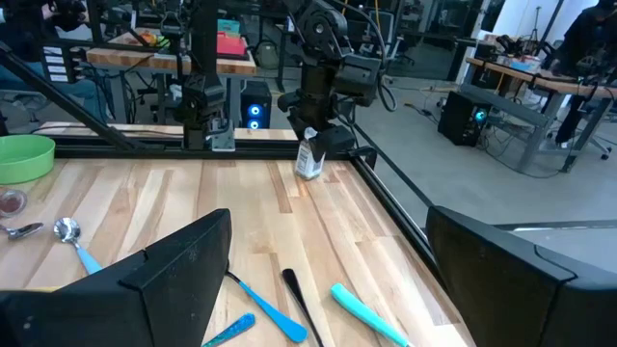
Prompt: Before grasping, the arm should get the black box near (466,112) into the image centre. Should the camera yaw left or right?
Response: right

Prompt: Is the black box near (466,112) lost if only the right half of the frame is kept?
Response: no

